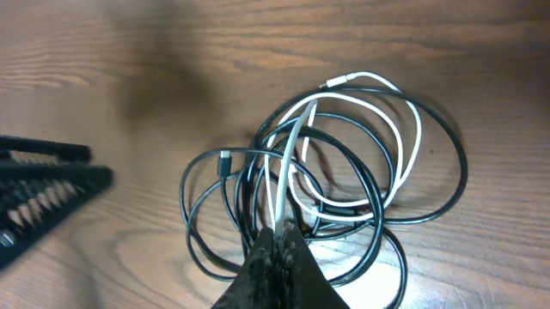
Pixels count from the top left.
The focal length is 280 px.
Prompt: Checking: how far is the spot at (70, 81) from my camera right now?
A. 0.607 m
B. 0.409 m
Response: B.

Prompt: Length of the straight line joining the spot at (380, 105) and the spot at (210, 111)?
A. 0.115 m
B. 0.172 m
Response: B.

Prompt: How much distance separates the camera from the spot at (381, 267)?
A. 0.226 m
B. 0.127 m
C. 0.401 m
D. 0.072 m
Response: A.

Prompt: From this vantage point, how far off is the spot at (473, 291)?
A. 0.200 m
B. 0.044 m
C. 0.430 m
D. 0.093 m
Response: A.

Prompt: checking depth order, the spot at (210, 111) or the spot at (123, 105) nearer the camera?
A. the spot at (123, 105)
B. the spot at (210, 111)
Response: B.

